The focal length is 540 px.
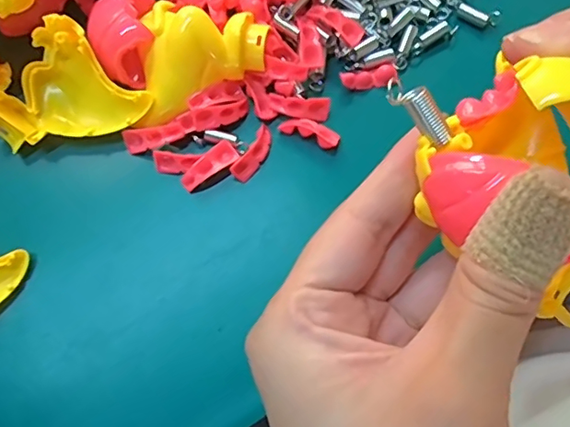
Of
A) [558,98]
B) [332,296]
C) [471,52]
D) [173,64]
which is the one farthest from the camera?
[471,52]

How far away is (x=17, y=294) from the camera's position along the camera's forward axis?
0.810 feet

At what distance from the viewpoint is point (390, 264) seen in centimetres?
16.9

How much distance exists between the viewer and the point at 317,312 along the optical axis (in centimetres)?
14.5

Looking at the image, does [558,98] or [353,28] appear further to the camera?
[353,28]

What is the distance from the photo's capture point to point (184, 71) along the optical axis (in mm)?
250

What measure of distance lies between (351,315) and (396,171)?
4.4cm

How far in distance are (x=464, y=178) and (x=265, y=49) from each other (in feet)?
0.483

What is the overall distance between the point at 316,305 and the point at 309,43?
0.516 feet

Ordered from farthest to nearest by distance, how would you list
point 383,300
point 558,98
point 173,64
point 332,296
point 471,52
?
point 471,52
point 173,64
point 383,300
point 332,296
point 558,98

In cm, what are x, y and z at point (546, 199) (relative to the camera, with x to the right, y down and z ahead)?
(5.7, -0.3, 11.7)

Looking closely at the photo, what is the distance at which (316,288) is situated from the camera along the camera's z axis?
0.486ft

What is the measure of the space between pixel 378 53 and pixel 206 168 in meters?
0.104

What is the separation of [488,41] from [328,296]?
0.195 meters

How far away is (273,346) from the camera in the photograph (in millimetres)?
145

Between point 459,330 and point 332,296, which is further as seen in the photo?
point 332,296

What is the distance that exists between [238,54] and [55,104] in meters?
0.095

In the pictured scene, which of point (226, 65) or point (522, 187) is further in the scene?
point (226, 65)

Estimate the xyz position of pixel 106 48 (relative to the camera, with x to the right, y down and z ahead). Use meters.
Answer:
(-0.085, -0.079, 0.255)

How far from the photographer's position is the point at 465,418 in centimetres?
11.5

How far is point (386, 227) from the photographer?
0.519 feet

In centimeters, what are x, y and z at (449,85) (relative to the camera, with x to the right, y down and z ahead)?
(8.6, -6.7, 27.9)

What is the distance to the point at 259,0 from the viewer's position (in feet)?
0.867
